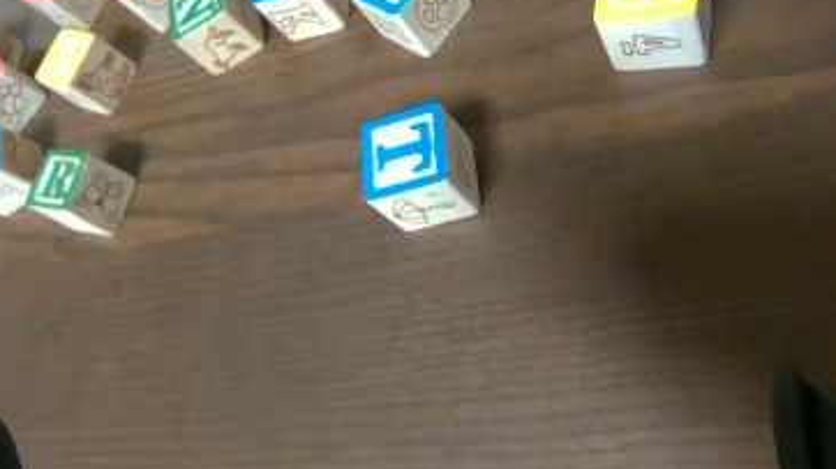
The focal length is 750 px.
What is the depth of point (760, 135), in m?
0.225
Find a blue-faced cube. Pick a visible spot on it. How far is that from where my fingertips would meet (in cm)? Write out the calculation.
Where the fingertips would meet: pixel (376, 467), depth ~ 9.5 cm
Blue-faced cube: pixel (419, 172), depth ~ 24.1 cm
Forward = object depth - fingertip depth = 24.1 - 9.5 = 14.6 cm
Right of the fingertips ~ 1.3 cm
Down from the fingertips ~ -4.1 cm
Straight-line distance = sqrt(forward**2 + right**2 + down**2) = sqrt(14.6**2 + 1.3**2 + (-4.1)**2) = 15.2 cm
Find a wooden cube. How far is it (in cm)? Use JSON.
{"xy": [654, 3], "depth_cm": 22.4}
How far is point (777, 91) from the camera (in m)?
0.228
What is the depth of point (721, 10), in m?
0.246
